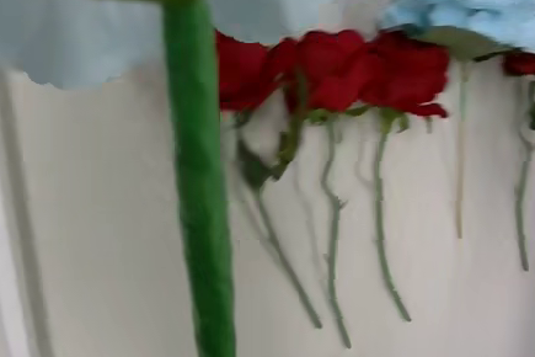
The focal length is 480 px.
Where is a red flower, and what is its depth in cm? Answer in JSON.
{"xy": [335, 73], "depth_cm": 35.8}
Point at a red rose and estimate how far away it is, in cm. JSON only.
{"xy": [405, 73], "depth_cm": 38.4}
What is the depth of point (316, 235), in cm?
45.4
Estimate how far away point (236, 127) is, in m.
0.396
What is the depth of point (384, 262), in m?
0.496
